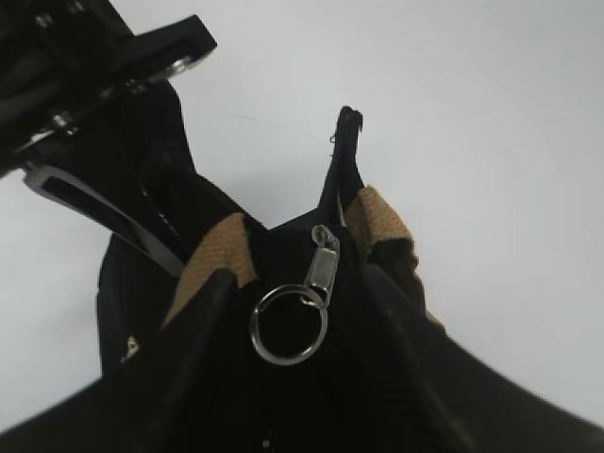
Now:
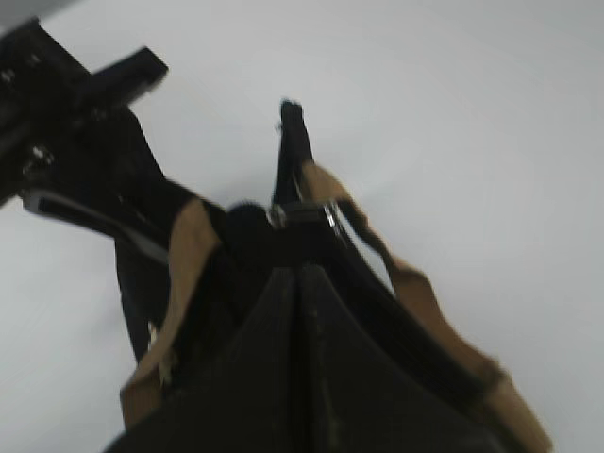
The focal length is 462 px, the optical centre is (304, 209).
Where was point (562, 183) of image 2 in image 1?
[581, 246]
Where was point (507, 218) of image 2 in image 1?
[523, 273]
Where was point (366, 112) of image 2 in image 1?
[394, 130]
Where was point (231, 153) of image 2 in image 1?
[244, 144]
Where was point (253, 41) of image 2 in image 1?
[285, 27]
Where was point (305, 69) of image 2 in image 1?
[336, 69]
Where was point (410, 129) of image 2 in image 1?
[436, 158]
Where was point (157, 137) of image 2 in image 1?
hidden
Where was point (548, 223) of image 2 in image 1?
[564, 286]
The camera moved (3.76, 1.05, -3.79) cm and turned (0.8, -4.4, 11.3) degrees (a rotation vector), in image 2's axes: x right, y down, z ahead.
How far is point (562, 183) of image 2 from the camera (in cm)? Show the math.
Same point in image 1: (581, 246)
Lens distortion: small
With the camera's turn undone = (581, 246) rotated by (-0.8, 4.4, -11.3) degrees = (634, 193)
Parallax in x = 634 - 562 = 72 px
Pixels from centre = 634 - 304 = 330 px
Depth = (focal length · move right - pixels from centre · move ahead) / parallax = (462 · 3.76 - 330 · (-3.79)) / 72 = (1737.12 - (-1250.7)) / 72 = 2987.82 / 72 = 41.5 cm
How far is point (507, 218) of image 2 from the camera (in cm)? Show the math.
Same point in image 1: (523, 273)
Lens distortion: small
With the camera's turn undone = (523, 273) rotated by (-0.8, 4.4, -11.3) degrees = (578, 233)
Parallax in x = 578 - 507 = 71 px
Pixels from centre = 578 - 304 = 274 px
Depth = (focal length · move right - pixels from centre · move ahead) / parallax = (462 · 3.76 - 274 · (-3.79)) / 71 = (1737.12 - (-1038.46)) / 71 = 2775.58 / 71 = 39.1 cm
